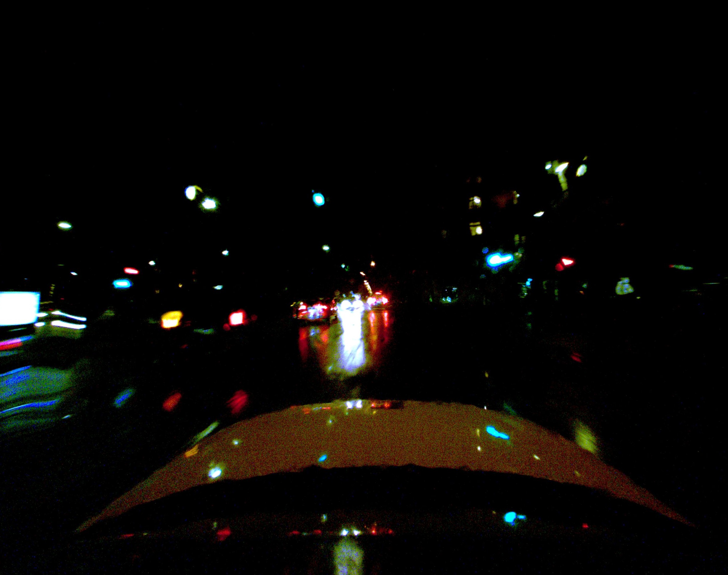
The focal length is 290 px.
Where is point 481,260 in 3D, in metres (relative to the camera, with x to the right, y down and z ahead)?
(15.80, -3.61, 37.77)

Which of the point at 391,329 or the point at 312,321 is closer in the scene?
the point at 391,329

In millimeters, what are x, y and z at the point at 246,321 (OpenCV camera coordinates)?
(-2951, 840, 7366)

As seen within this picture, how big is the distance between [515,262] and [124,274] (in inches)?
1488

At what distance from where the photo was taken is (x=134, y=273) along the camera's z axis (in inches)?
514

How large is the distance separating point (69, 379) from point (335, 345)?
18.1 ft

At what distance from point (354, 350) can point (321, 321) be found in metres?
9.48

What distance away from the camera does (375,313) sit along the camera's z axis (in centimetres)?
3278

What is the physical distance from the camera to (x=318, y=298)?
54.5ft

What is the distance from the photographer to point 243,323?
7.34 meters

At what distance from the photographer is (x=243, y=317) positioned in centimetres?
725

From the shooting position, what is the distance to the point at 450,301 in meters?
39.4

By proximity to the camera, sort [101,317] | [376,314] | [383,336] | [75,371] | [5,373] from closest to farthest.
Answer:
[5,373] → [75,371] → [383,336] → [101,317] → [376,314]

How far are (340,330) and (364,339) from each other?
2.01 m

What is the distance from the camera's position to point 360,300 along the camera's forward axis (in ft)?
121

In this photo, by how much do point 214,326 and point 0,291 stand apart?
56.2 ft

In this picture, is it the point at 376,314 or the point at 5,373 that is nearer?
the point at 5,373

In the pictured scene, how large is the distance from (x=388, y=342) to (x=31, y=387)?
741 cm

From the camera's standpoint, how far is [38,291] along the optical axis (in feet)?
54.2

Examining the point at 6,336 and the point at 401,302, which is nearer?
the point at 6,336

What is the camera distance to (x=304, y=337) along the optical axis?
16430 mm

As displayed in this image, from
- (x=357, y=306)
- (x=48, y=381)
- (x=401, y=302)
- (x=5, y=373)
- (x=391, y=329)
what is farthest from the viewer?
(x=401, y=302)

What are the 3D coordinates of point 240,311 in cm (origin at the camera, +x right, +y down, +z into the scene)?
(-301, 59, 718)
